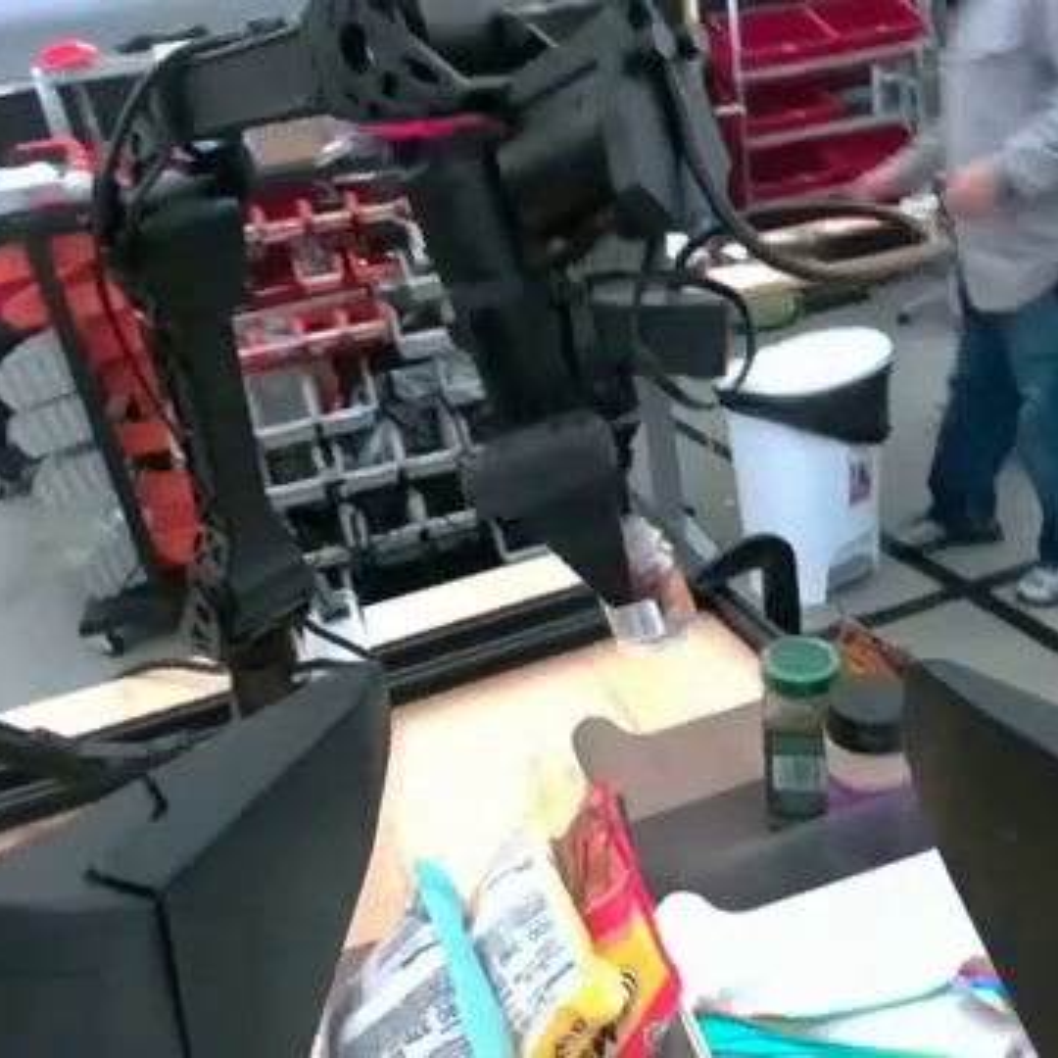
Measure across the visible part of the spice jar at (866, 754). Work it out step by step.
True span: about 6.2 cm
Edge pixels: (861, 677), (869, 800)
Apparent span = sqrt((869 - 861)^2 + (800 - 677)^2) = 123 px
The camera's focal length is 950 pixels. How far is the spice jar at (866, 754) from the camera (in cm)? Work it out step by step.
Depth = focal length * true span / apparent span = 950 * 6.2 / 123 = 47.9 cm
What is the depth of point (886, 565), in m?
2.530
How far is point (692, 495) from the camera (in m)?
3.029
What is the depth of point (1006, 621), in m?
2.214
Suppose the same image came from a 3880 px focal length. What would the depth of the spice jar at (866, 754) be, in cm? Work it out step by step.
Depth = focal length * true span / apparent span = 3880 * 6.2 / 123 = 195.6 cm
